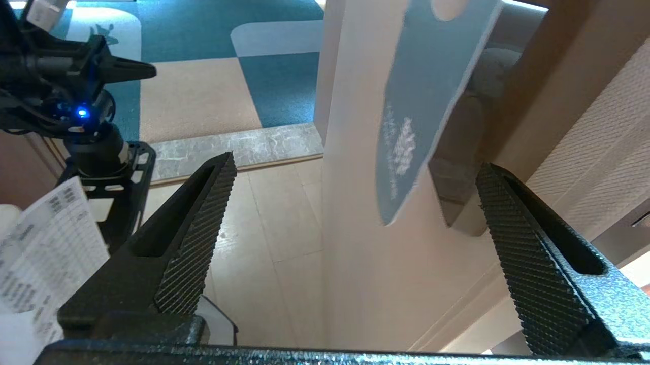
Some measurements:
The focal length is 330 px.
Operator: Tell me how far into the scene the surface at (x=275, y=88) sits, measured from the camera.
a) 4.4 m b) 1.8 m c) 2.8 m d) 6.7 m
Robot: b
Operator: Work out how far the surface at (x=325, y=132) is from the camera's viewpoint.
a) 1.4 m b) 2.8 m
Robot: a
Operator: Based on this photo, what's the distance between the surface at (x=275, y=88) and the surface at (x=325, y=132)?
a) 0.3 m b) 0.6 m
Robot: b
Operator: Which is more close to camera, the surface at (x=194, y=46) or the surface at (x=268, y=236)?
a) the surface at (x=194, y=46) b) the surface at (x=268, y=236)
Robot: b
